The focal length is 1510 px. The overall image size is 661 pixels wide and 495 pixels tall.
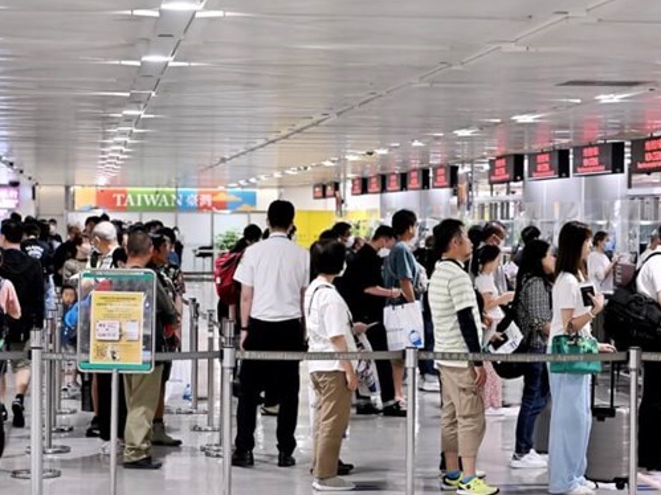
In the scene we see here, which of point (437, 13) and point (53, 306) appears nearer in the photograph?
point (437, 13)

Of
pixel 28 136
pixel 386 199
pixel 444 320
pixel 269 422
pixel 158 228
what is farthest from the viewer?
pixel 386 199

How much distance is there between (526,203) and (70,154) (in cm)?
940

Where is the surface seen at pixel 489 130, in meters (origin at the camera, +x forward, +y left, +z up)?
(22.83, -2.41, 1.78)

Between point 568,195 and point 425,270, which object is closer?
point 425,270

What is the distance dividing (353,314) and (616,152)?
10.6 m

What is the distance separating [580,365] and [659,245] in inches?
69.3

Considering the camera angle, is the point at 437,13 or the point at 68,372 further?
the point at 68,372

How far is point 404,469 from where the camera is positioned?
11.6m

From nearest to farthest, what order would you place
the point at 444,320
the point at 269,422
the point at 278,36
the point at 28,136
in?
the point at 444,320
the point at 278,36
the point at 269,422
the point at 28,136

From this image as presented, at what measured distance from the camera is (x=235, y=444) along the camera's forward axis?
1201cm

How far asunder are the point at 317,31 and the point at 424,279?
3.49 m

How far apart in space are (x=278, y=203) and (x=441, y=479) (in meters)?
2.41

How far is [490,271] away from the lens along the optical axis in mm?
13882

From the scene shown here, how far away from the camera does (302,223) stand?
57.5 metres

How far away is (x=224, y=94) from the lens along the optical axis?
57.7 ft

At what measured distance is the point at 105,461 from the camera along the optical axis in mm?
12016

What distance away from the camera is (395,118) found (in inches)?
825

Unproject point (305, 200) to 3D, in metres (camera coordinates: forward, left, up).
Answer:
(58.68, 0.97, 1.82)

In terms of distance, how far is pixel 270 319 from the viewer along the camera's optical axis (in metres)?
11.4

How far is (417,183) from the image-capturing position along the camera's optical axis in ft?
118

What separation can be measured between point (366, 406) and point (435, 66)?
346 centimetres

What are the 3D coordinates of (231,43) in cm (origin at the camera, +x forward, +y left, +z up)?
(1263, 83, 171)
